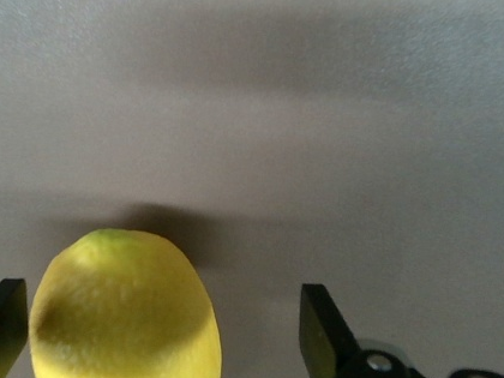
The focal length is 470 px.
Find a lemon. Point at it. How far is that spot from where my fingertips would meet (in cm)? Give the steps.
Where the fingertips would meet: pixel (164, 305), depth ≈ 16.4 cm
Lemon: pixel (124, 331), depth ≈ 13.7 cm
Ahead = object depth − fingertip depth = 13.7 − 16.4 = -2.7 cm
Right of the fingertips ≈ -1.0 cm
Down from the fingertips ≈ -0.3 cm
Distance = √(ahead² + right² + down²) = √((-2.7)² + (-1.0)² + (-0.3)²) = 2.9 cm
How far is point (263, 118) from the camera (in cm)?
18.0
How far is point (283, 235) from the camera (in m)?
0.191
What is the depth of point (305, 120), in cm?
18.0
